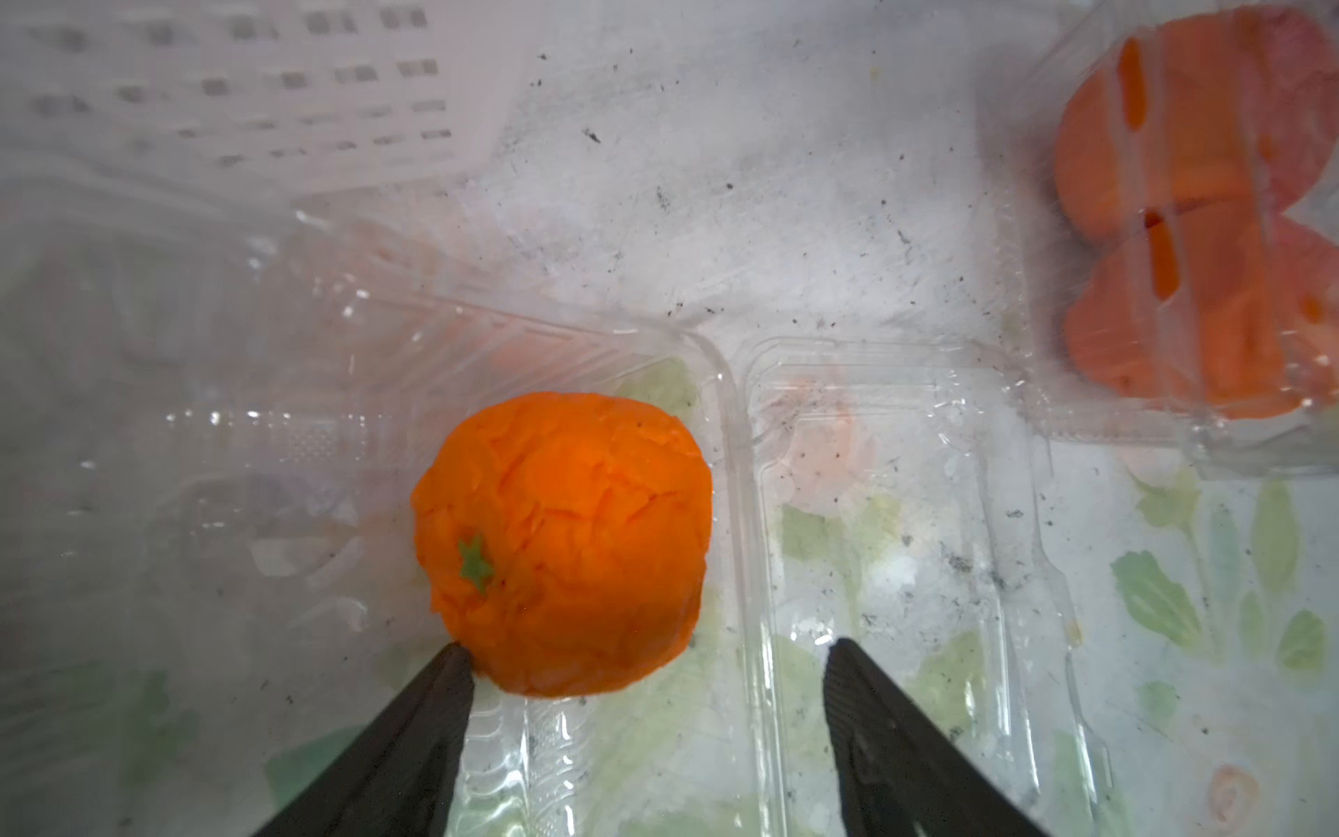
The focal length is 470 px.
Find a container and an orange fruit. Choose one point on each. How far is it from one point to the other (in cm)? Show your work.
Container: at (1201, 91), depth: about 14.8 cm
Orange fruit: at (565, 489), depth: about 9.3 cm
Difference across the image: about 21.9 cm
Depth difference = 14.8 - 9.3 = 5.5 cm
Distance = sqrt(difference across the image^2 + depth difference^2) = sqrt(21.9^2 + 5.5^2) = 22.6 cm
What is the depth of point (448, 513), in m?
0.099
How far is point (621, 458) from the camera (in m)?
0.099
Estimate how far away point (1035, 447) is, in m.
0.185
